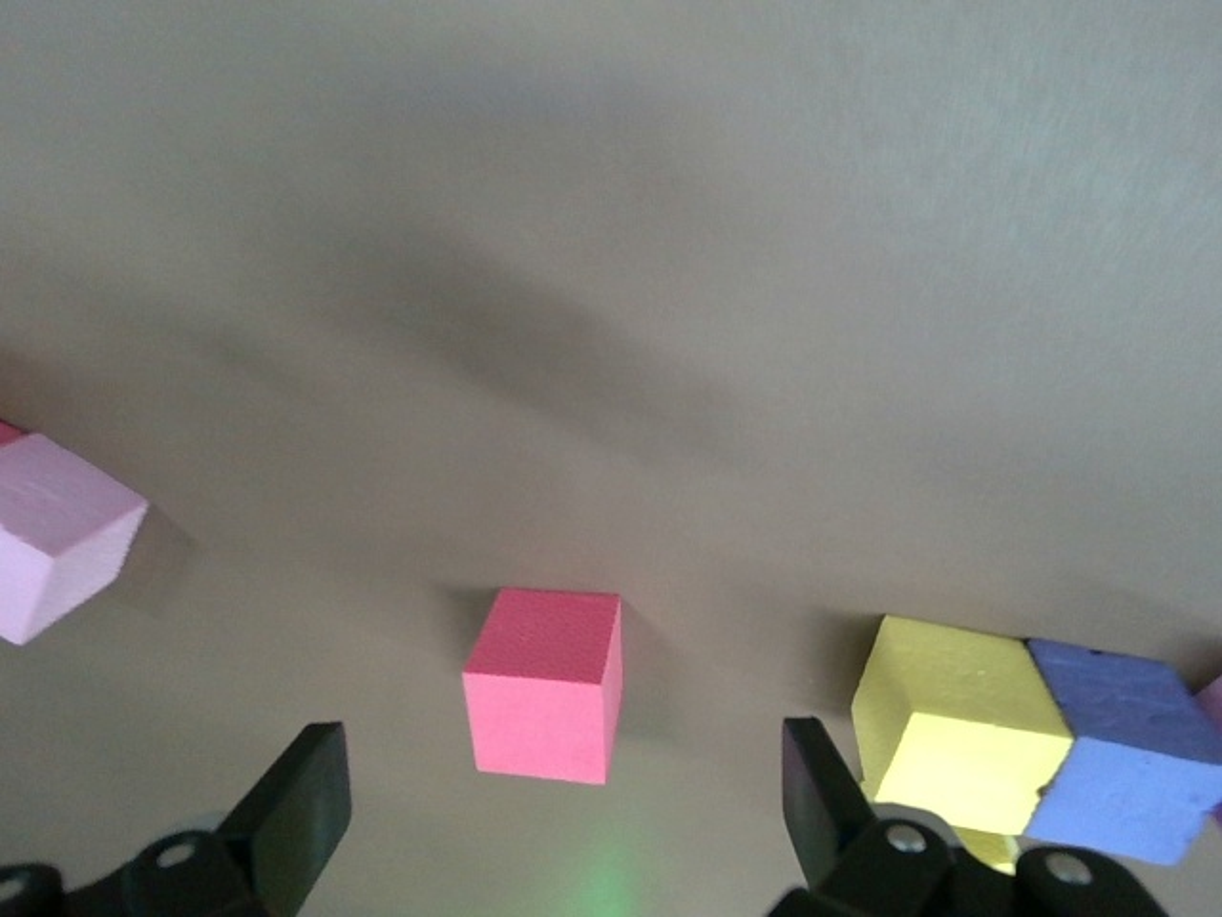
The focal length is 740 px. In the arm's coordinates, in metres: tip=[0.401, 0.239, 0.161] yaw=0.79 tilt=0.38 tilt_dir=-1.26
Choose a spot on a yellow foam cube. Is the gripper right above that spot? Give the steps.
Yellow foam cube: at (961, 726)
Where the gripper would land: (655, 436)
Error right in the image ≈ 0.125 m
Error up in the image ≈ -0.088 m
Image right, in the arm's axes = (cos(yaw), sin(yaw)) = (cos(0.79), sin(0.79)) = (0.704, 0.710)
Image up, in the arm's axes = (-sin(yaw), cos(yaw)) = (-0.710, 0.704)
Move = error right × image right + error up × image up = 0.125 × (0.704, 0.710) + (-0.088) × (-0.710, 0.704) = (0.150, 0.027) m
Target = tip + move = (0.401, 0.239) + (0.150, 0.027) = (0.551, 0.266) m
Length of the move = √(0.150² + 0.027²) = 0.152 m
Lined up (within 0.02 m)? 0.152 ≥ 0.02, so no
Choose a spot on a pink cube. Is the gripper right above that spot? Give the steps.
Pink cube: at (545, 667)
Where the gripper would land: (655, 436)
Error right in the image ≈ -0.039 m
Error up in the image ≈ -0.088 m
Image right, in the arm's axes = (cos(yaw), sin(yaw)) = (cos(0.79), sin(0.79)) = (0.704, 0.710)
Image up, in the arm's axes = (-sin(yaw), cos(yaw)) = (-0.710, 0.704)
Move = error right × image right + error up × image up = -0.039 × (0.704, 0.710) + (-0.088) × (-0.710, 0.704) = (0.035, -0.090) m
Target = tip + move = (0.401, 0.239) + (0.035, -0.090) = (0.436, 0.149) m
Length of the move = √(0.035² + (-0.090)²) = 0.097 m
Lined up (within 0.02 m)? 0.097 ≥ 0.02, so no
